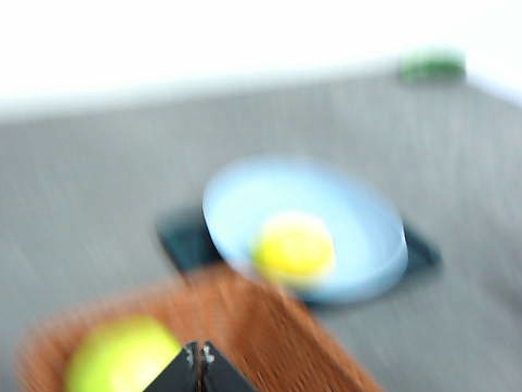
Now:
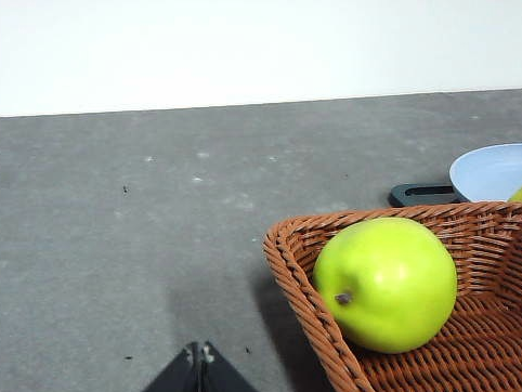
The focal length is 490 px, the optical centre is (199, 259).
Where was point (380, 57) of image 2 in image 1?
[151, 56]
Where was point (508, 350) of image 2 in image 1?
out of view
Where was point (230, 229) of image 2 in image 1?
out of view
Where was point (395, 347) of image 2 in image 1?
out of view
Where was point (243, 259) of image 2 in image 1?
[11, 335]
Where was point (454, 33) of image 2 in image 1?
[216, 32]
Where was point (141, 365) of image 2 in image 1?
out of view
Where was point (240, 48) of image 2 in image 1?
[0, 49]
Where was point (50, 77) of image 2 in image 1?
out of view
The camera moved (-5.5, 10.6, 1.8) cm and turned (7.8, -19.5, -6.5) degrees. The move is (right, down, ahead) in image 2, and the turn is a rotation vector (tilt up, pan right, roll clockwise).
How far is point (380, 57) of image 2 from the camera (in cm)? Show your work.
Match in image 1: (151, 56)
Lens distortion: small
Corrected for the turn = (151, 56) rotated by (-7.8, 19.5, 6.5) degrees = (338, 131)
Parallax in y = 131 − 57 = 74 px
Pixels from centre = 131 − 259 = -128 px
Depth = (focal length × move down − pixels from centre × move ahead) ÷ parallax = (490 × 10.6 − (-128) × 1.8) ÷ 74 = (5194 − (-230.4)) ÷ 74 = 5424.4 ÷ 74 = 73.3 cm
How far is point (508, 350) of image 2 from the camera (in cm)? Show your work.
Match in image 1: out of view, so can't triangulate
Estimated depth ≈ 28.4 cm
